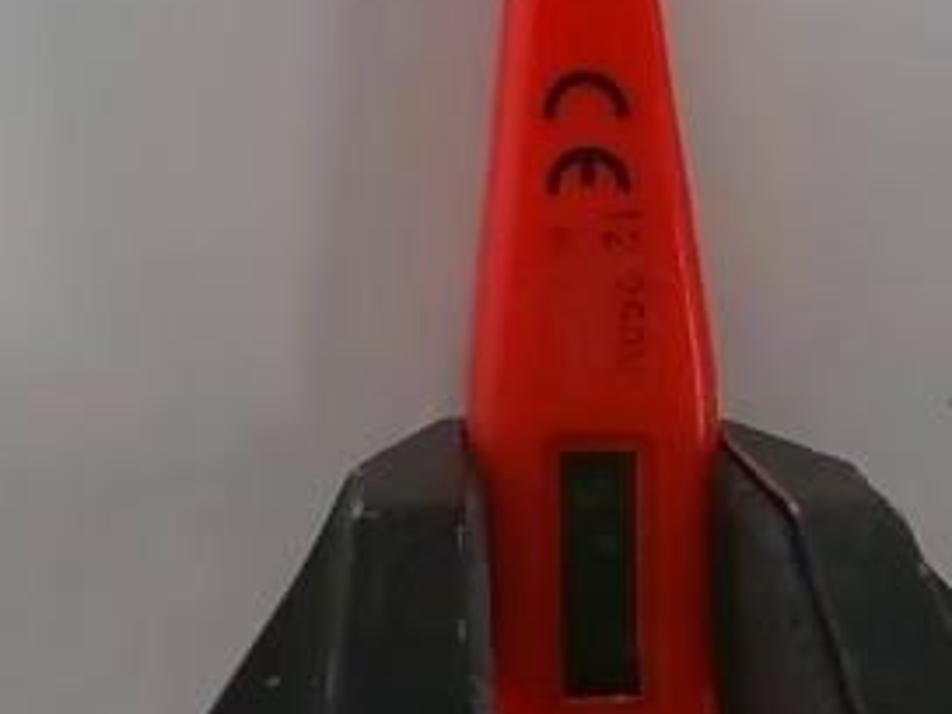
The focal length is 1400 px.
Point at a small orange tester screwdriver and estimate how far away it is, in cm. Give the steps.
Location: (589, 369)
Endpoints: (473, 366), (711, 364)
Size in the image = √((711 − 473)² + (366 − 364)²) = 238 px
Physical size ≈ 1.6 cm
Depth = focal length × physical size ÷ size in the image = 1400 × 1.6 ÷ 238 = 9.4 cm
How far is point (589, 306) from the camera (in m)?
0.090
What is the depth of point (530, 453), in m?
0.090
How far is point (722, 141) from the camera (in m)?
0.096
